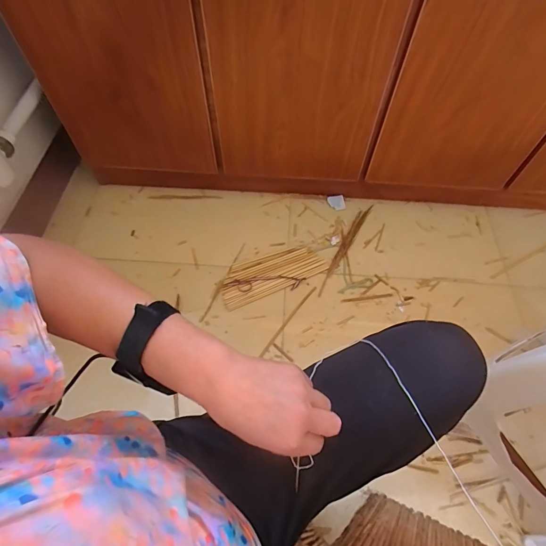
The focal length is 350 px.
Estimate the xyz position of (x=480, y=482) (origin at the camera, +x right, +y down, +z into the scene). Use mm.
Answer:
(397, 401, 678)

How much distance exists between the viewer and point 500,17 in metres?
0.625

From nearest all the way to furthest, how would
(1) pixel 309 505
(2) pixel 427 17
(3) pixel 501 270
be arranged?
(1) pixel 309 505 → (2) pixel 427 17 → (3) pixel 501 270

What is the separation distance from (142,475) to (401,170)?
0.868 m

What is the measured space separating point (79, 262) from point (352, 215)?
0.798 meters

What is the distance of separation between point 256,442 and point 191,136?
97.9cm

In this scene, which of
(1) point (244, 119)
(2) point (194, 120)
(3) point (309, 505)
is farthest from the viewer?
(2) point (194, 120)

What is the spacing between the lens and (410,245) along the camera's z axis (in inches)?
37.65

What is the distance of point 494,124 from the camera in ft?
2.610

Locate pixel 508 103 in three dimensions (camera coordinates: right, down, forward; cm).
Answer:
(50.3, -36.2, 75.5)

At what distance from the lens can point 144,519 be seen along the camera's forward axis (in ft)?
0.826

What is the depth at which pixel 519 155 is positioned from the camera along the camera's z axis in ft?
2.803

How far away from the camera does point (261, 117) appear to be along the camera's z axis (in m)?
0.813

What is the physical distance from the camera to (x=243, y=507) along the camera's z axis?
1.233 feet

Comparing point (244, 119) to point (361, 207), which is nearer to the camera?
point (244, 119)

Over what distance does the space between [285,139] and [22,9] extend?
55.4 cm

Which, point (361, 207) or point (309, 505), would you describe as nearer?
point (309, 505)

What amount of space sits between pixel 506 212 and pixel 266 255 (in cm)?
70.6

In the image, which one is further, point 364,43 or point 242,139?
point 242,139

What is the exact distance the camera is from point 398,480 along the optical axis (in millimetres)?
685

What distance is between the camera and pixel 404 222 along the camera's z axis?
0.992 m

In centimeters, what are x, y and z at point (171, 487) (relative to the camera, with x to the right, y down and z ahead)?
(-9.0, 19.0, 31.3)

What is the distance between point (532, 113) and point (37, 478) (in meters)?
1.014
